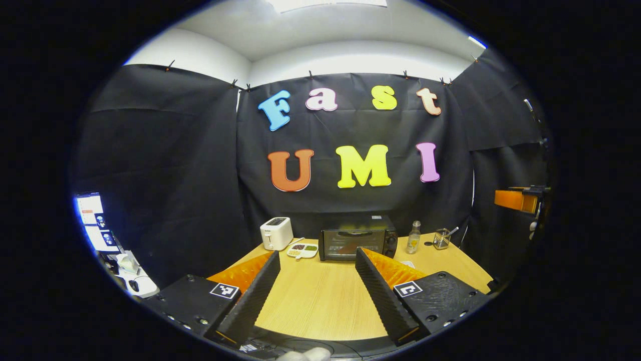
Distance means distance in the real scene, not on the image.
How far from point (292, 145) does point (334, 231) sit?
669 millimetres

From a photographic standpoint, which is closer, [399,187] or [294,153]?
[399,187]

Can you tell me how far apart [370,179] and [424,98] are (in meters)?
0.776

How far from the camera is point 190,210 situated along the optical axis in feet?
2.137

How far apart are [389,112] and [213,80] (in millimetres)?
1217

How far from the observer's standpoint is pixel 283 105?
3.200 ft

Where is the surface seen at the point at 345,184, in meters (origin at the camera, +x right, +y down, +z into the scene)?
(0.155, 0.003, 0.941)

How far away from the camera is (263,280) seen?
0.306ft

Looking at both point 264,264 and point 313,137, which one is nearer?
point 264,264

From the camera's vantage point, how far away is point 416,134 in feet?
2.755

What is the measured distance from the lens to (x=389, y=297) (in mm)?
61

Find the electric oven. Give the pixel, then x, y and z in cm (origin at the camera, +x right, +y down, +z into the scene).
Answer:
(356, 244), at (15.0, 27.3, 58.8)

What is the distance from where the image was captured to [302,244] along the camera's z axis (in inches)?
30.89

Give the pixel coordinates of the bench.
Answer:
(321, 306)

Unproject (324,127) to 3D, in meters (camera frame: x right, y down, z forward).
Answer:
(0.032, -0.409, 0.959)

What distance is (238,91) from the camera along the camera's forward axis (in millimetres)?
891

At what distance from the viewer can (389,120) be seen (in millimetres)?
883

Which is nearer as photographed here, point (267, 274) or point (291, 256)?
point (267, 274)

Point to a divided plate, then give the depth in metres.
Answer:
(303, 249), 0.732 metres

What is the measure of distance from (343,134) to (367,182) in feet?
1.191
